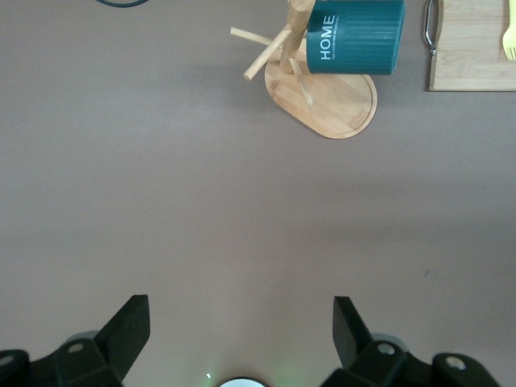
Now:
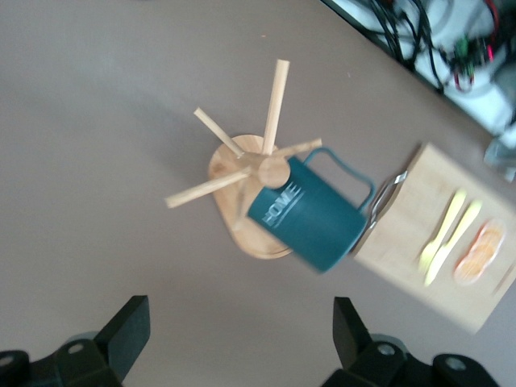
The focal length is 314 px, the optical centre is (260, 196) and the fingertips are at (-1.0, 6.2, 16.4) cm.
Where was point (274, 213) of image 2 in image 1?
[326, 45]
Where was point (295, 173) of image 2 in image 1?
[323, 8]
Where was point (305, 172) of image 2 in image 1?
[332, 4]
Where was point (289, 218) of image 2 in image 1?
[339, 43]
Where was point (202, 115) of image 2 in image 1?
[237, 31]
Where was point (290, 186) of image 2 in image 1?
[325, 19]
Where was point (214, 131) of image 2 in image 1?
[253, 38]
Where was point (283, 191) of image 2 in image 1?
[322, 25]
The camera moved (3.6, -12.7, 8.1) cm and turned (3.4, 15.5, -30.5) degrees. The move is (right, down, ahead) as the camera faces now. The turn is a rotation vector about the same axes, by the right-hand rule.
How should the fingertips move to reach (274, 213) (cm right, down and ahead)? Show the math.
In image 1: (326, 45)
Lens distortion: small
With the camera's turn undone = (326, 45) rotated by (-3.4, -15.5, 30.5) degrees = (301, 102)
Disparity in y = 102 - 213 = -111 px
Pixels from centre = 102 - 196 = -94 px
Depth = (focal length * move down - pixels from centre * move ahead) / disparity = (314 * (-12.7) - (-94) * 8.1) / (-111) = (-3987.8 - (-761.4)) / (-111) = -3226.4 / (-111) = 29.1 cm
Right of the camera = (x - centre x) * depth / focal length = (274 - 260) * 29.1 / 314 = 1.3 cm
Down from the camera = (y - centre y) * depth / focal length = (213 - 196) * 29.1 / 314 = 1.6 cm
From the fingertips = (right, down, depth) - fingertips = (1.3, 1.6, 29.1) - (-1.0, 6.2, 16.4) = (2.3, -4.6, 12.7) cm
Between the fingers? no
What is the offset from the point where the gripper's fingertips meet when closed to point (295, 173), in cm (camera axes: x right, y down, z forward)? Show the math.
In image 1: (323, 8)
Lens distortion: small
With the camera's turn undone = (323, 8) rotated by (-3.4, -15.5, 30.5) degrees = (315, 72)
Disparity in y = 72 - 173 = -101 px
Pixels from centre = 72 - 196 = -124 px
Depth = (focal length * move down - pixels from centre * move ahead) / disparity = (314 * (-12.7) - (-124) * 8.1) / (-101) = (-3987.8 - (-1004.4)) / (-101) = -2983.4 / (-101) = 29.5 cm
Right of the camera = (x - centre x) * depth / focal length = (295 - 260) * 29.5 / 314 = 3.3 cm
Down from the camera = (y - centre y) * depth / focal length = (173 - 196) * 29.5 / 314 = -2.2 cm
From the fingertips = (right, down, depth) - fingertips = (3.3, -2.2, 29.5) - (-1.0, 6.2, 16.4) = (4.3, -8.4, 13.1) cm
Between the fingers? no
